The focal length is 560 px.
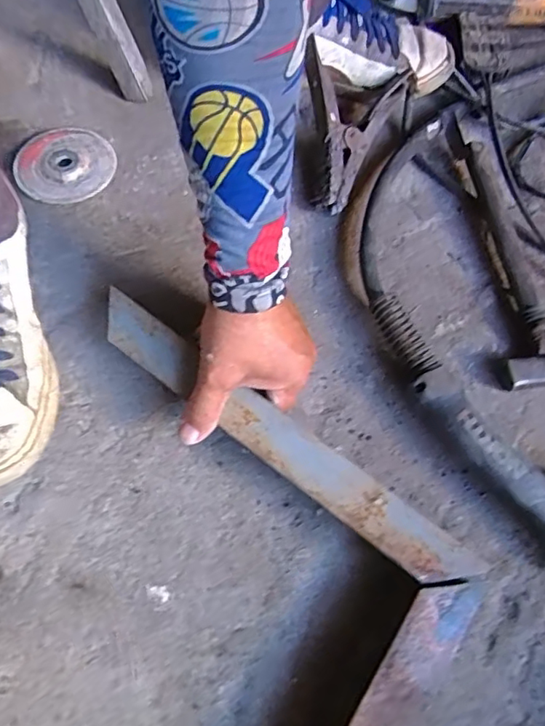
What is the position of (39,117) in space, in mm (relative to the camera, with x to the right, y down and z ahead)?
(-240, -256, 606)

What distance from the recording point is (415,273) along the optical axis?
52.1 cm

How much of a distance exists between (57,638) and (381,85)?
0.577 m

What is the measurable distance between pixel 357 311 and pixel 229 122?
0.234 m

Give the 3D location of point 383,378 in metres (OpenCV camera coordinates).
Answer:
(0.096, 0.013, 0.475)

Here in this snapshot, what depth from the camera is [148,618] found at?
16.06 inches

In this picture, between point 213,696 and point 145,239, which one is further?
point 145,239

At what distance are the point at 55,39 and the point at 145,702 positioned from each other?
670 mm

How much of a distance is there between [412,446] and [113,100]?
478 mm

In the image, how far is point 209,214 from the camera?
346 millimetres

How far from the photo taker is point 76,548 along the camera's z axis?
0.428 meters

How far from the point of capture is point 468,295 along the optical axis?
0.510m

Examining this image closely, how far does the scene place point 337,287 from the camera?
0.513 meters

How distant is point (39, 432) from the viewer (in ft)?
1.435

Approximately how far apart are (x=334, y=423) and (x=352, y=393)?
0.030 meters

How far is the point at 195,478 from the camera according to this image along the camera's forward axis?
0.446m

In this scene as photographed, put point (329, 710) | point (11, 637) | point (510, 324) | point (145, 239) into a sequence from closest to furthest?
point (329, 710), point (11, 637), point (510, 324), point (145, 239)

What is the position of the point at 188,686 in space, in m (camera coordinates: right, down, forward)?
(-0.054, 0.215, 0.390)

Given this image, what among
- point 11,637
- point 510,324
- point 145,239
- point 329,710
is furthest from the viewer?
point 145,239

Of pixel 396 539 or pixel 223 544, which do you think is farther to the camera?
pixel 223 544

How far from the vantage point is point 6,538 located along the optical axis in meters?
0.434

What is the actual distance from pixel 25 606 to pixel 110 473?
4.02 inches

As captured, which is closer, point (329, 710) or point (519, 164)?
point (329, 710)
